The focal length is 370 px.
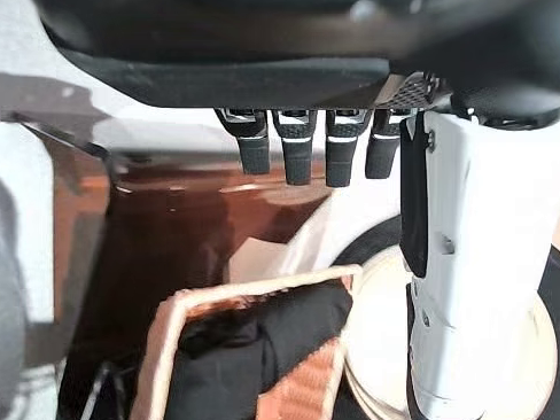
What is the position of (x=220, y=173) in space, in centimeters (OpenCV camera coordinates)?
(-5.3, -3.2, 34.5)

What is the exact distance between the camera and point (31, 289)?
580mm

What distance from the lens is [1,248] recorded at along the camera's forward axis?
55.1cm

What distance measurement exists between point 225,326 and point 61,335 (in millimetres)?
410

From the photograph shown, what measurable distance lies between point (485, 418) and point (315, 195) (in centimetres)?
33.9

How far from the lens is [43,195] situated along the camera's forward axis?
1.881 ft

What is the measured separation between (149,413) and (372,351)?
390 mm

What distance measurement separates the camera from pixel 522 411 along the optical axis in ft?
1.293

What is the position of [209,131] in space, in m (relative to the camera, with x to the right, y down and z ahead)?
(-0.134, -0.149, 0.733)

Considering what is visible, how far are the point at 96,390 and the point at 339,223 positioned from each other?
0.781m

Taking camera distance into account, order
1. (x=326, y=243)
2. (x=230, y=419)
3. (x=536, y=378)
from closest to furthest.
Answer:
(x=230, y=419), (x=536, y=378), (x=326, y=243)

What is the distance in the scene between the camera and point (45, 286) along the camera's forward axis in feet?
1.937

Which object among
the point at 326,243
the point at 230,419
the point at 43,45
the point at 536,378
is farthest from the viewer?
the point at 326,243

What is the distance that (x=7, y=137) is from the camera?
0.539 m

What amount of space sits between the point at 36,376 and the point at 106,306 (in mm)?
307

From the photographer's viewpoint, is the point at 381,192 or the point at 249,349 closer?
the point at 249,349

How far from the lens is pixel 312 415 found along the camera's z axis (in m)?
0.475

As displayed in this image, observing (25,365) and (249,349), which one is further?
(25,365)

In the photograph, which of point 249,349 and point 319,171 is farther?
point 319,171

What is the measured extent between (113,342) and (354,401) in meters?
0.346

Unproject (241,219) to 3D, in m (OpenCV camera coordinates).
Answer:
(-0.042, 0.013, 0.421)

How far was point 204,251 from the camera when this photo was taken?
0.429 m

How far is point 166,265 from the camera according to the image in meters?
0.406
